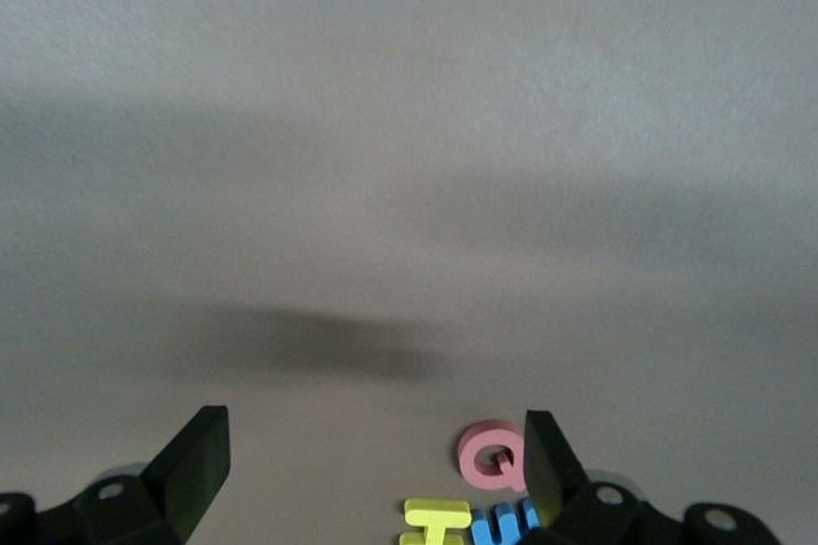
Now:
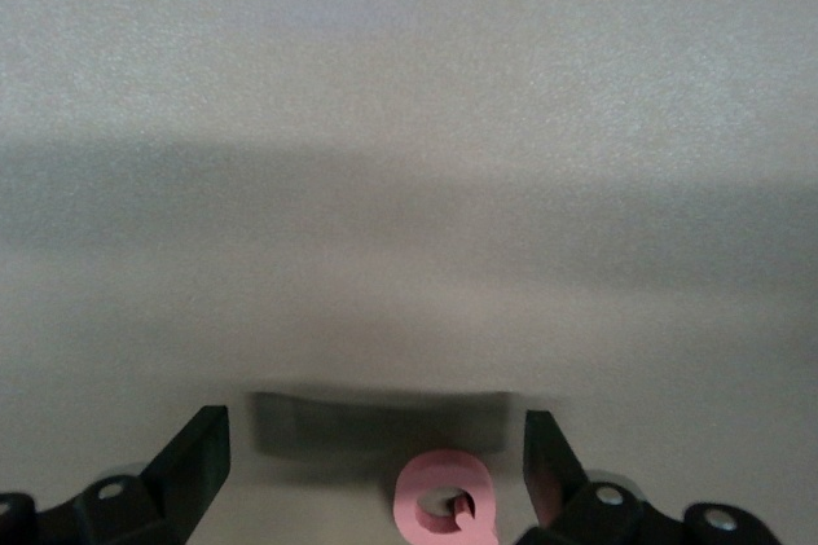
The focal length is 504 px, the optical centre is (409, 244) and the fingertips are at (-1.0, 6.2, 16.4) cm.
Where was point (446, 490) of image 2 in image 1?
[493, 447]
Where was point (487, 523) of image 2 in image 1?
[520, 469]
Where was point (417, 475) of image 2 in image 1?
[475, 439]
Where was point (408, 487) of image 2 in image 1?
[469, 445]
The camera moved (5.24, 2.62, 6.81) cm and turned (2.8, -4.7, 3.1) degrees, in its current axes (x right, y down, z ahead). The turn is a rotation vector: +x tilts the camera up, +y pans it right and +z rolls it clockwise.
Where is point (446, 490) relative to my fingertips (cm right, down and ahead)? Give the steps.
Match in image 1: (493, 447)
Lens distortion: small
Without the rotation = (493, 447) rotated by (-2.8, 4.7, -3.1) degrees = (551, 474)
Disparity in x = 551 - 446 = 105 px
Pixels from centre = 551 - 409 = 142 px
Depth = (focal length * move right - pixels from centre * move ahead) / disparity = (504 * 5.24 - 142 * 6.81) / 105 = (2640.96 - 967.02) / 105 = 1673.94 / 105 = 15.9 cm
Right of the camera = (x - centre x) * depth / focal length = (446 - 409) * 15.9 / 504 = 1.2 cm
Down from the camera = (y - centre y) * depth / focal length = (490 - 244) * 15.9 / 504 = 7.8 cm
Offset = (right, down, depth) - fingertips = (1.2, 7.8, 15.9) - (-1.0, 6.2, 16.4) = (2.2, 1.6, -0.5) cm
If I closed now, would that point be between the fingertips? maybe
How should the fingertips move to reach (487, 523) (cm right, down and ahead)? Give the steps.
Match in image 1: (520, 469)
Lens distortion: small
Without the rotation = (520, 469) rotated by (-2.8, 4.7, -3.1) degrees = (581, 497)
Disparity in x = 581 - 487 = 94 px
Pixels from centre = 581 - 409 = 172 px
Depth = (focal length * move right - pixels from centre * move ahead) / disparity = (504 * 5.24 - 172 * 6.81) / 94 = (2640.96 - 1171.32) / 94 = 1469.64 / 94 = 15.6 cm
Right of the camera = (x - centre x) * depth / focal length = (487 - 409) * 15.6 / 504 = 2.4 cm
Down from the camera = (y - centre y) * depth / focal length = (523 - 244) * 15.6 / 504 = 8.6 cm
Offset = (right, down, depth) - fingertips = (2.4, 8.6, 15.6) - (-1.0, 6.2, 16.4) = (3.4, 2.4, -0.8) cm
If I closed now, would that point be between the fingertips? no
